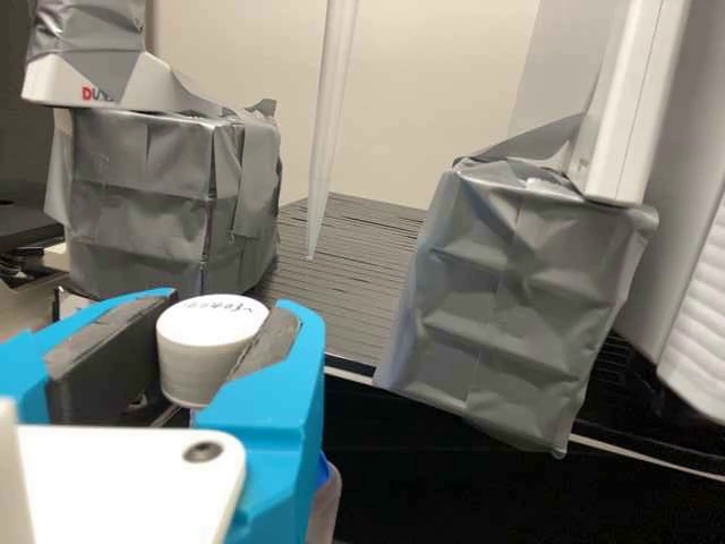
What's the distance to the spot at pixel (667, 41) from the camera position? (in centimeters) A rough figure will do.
About 18 cm.
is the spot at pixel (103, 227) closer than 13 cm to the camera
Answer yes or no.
No.
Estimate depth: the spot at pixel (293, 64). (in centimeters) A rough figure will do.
About 79 cm.
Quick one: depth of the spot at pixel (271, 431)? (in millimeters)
About 74 mm.
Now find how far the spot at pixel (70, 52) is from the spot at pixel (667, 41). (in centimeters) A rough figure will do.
About 27 cm.
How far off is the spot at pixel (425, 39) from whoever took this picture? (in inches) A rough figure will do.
About 29 in.
